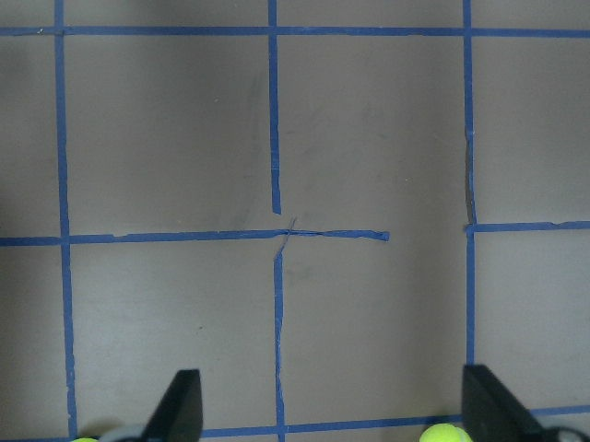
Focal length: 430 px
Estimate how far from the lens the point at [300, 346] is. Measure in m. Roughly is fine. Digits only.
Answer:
0.51
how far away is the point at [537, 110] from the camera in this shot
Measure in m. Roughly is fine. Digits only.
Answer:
0.53
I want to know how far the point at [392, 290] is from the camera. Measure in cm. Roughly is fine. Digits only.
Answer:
52
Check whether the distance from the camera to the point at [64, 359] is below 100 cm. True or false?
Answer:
true
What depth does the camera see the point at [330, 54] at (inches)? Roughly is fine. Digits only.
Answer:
20
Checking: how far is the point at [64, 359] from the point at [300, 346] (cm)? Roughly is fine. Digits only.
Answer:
27
